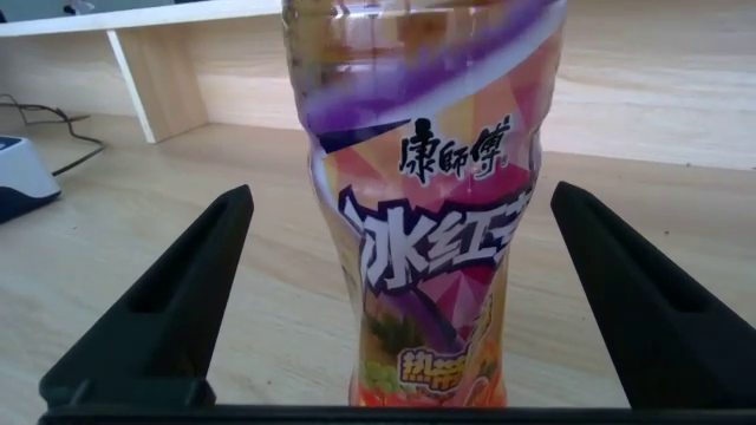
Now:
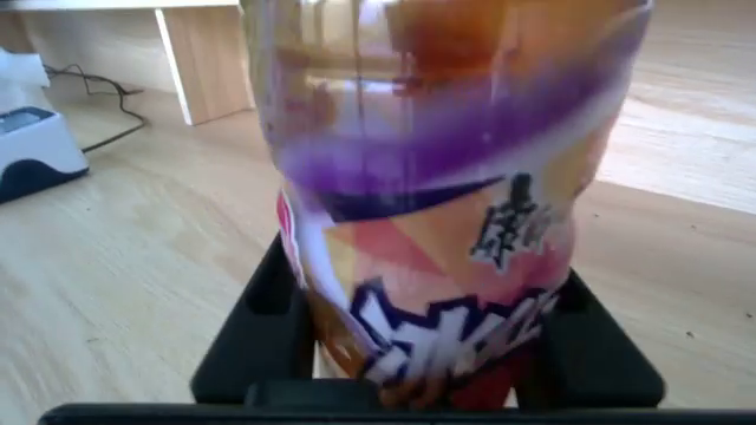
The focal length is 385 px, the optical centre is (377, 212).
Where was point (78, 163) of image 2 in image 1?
[50, 187]
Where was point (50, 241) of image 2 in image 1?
[44, 260]
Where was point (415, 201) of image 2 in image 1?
moved
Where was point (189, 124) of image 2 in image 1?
[152, 142]
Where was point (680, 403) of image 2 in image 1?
hidden
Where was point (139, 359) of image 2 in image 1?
hidden
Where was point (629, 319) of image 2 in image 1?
hidden
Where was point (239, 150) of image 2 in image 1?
[211, 160]
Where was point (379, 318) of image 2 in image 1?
moved
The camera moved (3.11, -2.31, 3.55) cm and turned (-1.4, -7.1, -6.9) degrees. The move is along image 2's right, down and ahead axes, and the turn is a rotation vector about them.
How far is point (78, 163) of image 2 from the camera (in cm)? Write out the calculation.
Same point in image 1: (50, 187)
Lens distortion: small
With the camera's turn undone = (50, 187) rotated by (1.4, 7.1, 6.9) degrees = (129, 147)
Shift in x = 129 - 78 = 51 px
Pixels from centre = 129 - 377 = -248 px
Depth = (focal length * move right - pixels from centre * move ahead) / shift = (385 * 3.11 - (-248) * 3.55) / 51 = (1197.35 - (-880.4)) / 51 = 2077.75 / 51 = 40.7 cm
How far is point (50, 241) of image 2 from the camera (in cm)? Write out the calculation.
Same point in image 1: (44, 260)
Lens distortion: small
With the camera's turn undone = (44, 260) rotated by (1.4, 7.1, 6.9) degrees = (118, 213)
Shift in x = 118 - 50 = 68 px
Pixels from centre = 118 - 377 = -259 px
Depth = (focal length * move right - pixels from centre * move ahead) / shift = (385 * 3.11 - (-259) * 3.55) / 68 = (1197.35 - (-919.45)) / 68 = 2116.8 / 68 = 31.1 cm
